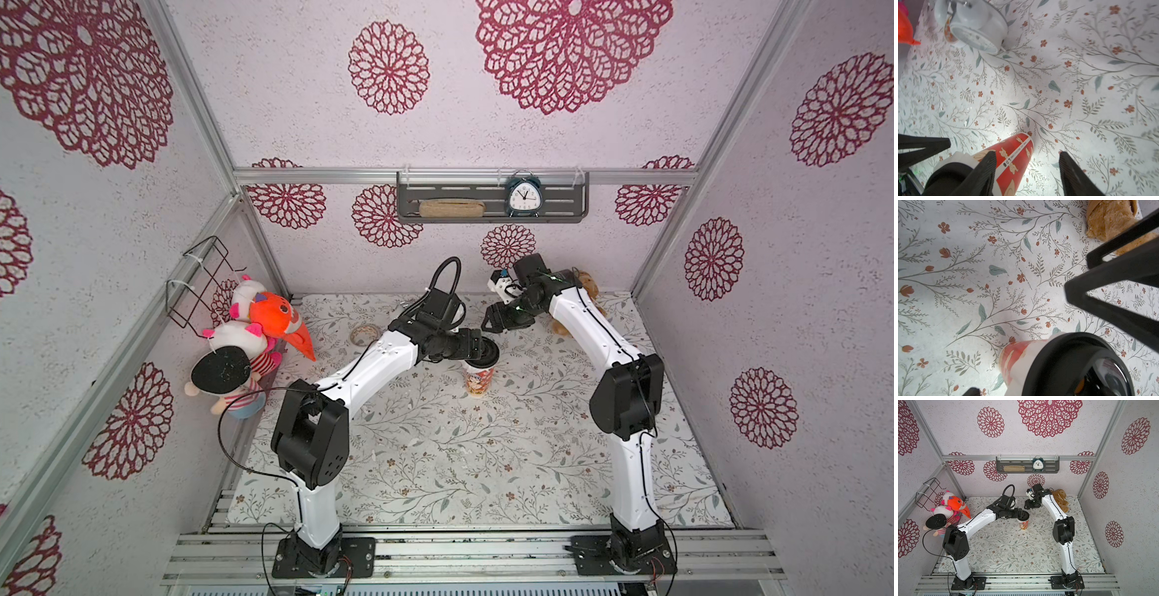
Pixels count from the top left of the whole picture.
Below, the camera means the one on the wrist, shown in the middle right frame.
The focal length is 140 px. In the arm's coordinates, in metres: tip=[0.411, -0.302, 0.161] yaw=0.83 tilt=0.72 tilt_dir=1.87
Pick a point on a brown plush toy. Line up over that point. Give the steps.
Brown plush toy: at (1111, 212)
Where the gripper would land: (1006, 361)
Offset right in the picture ≈ 0.198 m
Offset up in the picture ≈ 0.264 m
Picture right, in the arm's axes = (cos(yaw), sin(yaw)) = (cos(0.83), sin(0.83)) = (0.675, 0.738)
Picture up, in the arm's axes = (-sin(yaw), cos(yaw)) = (-0.738, 0.675)
Move = offset right · picture right + offset up · picture up = 0.198 · (0.675, 0.738) + 0.264 · (-0.738, 0.675) = (-0.061, 0.324) m
Goal = tip + move = (0.411, -0.302) + (-0.061, 0.324) = (0.350, 0.022) m
Distance to move = √((-0.061)² + 0.324²) = 0.330 m
Lined up before the move (within 0.02 m)? 0.330 ≥ 0.02, so no
